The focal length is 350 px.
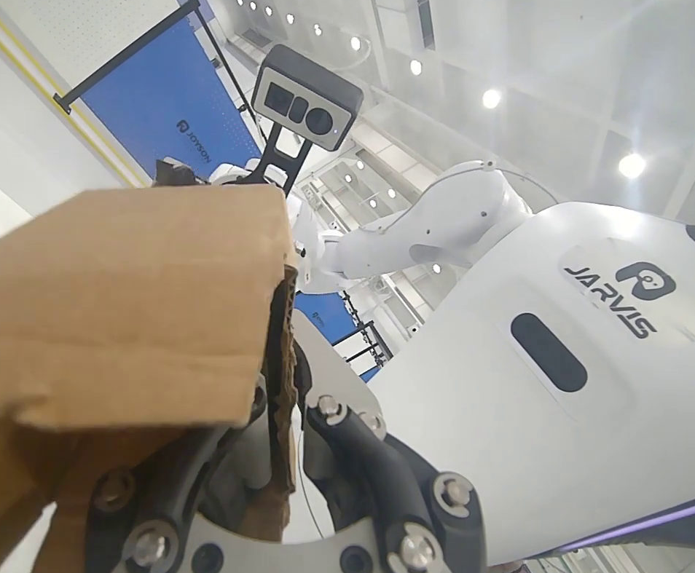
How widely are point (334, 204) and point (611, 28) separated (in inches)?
170.28

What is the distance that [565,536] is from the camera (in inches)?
10.56

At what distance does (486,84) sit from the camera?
499.6 cm

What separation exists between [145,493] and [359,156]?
741.7 centimetres

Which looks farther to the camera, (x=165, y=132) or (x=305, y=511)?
(x=165, y=132)

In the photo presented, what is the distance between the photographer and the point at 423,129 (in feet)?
20.157

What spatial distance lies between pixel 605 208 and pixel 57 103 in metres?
2.987

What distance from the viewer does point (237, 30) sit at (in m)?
6.703

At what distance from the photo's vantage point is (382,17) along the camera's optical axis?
539.2cm

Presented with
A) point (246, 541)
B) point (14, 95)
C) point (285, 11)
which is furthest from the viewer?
point (285, 11)

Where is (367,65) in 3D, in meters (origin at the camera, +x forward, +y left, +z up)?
(6.236, -0.329, 3.727)

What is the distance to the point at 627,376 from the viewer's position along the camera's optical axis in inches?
9.60

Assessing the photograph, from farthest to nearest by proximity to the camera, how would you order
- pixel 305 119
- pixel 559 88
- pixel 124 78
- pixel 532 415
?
pixel 559 88, pixel 124 78, pixel 532 415, pixel 305 119

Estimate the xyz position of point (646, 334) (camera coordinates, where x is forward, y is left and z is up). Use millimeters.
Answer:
(246, -191, -31)

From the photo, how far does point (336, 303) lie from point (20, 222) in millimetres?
3817

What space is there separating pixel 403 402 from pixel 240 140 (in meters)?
2.945

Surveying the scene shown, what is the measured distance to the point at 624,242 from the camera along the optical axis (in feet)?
0.967

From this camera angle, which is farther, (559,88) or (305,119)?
(559,88)

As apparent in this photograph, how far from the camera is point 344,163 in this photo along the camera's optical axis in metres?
7.021

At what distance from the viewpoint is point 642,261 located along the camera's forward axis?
27.7cm

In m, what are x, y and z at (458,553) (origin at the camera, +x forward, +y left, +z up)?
(0.062, -0.021, -0.048)

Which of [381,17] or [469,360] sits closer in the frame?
[469,360]

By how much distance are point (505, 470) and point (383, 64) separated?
267.06 inches
